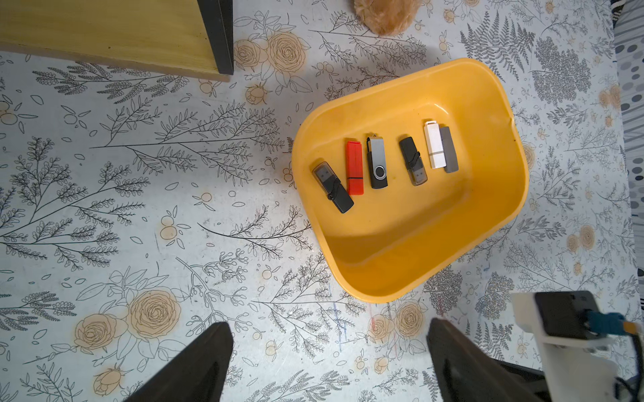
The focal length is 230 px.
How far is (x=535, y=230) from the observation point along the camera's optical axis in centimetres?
34.4

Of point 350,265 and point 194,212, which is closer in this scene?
point 194,212

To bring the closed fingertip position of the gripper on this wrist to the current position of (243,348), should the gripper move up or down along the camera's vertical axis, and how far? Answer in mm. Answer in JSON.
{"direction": "down", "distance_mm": 81}

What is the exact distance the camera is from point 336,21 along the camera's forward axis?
256 mm

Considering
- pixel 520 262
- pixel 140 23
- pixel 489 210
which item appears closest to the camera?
pixel 140 23

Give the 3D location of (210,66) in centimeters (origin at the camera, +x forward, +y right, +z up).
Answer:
(20.5, -10.3, 11.5)

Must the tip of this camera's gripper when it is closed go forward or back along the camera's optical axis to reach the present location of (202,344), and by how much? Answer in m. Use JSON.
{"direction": "back", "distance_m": 0.017}

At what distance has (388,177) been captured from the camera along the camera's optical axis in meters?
0.27

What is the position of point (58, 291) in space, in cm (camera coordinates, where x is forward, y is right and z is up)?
(17.7, -20.8, -6.6)

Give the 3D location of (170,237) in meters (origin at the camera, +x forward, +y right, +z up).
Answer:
(0.201, -0.137, -0.030)

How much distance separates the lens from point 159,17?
0.20m

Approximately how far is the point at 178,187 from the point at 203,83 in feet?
0.31

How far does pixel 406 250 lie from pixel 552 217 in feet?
0.95

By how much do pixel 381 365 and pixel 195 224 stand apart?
0.25 metres

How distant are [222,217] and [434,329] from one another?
191mm

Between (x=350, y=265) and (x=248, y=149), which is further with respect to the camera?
(x=350, y=265)

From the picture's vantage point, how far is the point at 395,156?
0.27 metres

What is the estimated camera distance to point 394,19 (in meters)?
0.23

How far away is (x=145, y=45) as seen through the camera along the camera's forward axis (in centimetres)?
19.1

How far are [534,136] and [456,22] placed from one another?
0.20 meters

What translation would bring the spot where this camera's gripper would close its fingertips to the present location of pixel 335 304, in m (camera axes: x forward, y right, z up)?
(0.151, 0.012, -0.054)

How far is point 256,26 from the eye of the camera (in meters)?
0.23

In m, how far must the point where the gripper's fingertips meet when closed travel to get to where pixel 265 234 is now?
0.14

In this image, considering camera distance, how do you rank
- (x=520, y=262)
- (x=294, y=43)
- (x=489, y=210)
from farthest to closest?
1. (x=520, y=262)
2. (x=489, y=210)
3. (x=294, y=43)

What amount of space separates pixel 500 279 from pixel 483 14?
358 millimetres

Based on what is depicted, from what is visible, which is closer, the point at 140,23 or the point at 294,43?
the point at 140,23

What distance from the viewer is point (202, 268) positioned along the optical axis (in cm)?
20.8
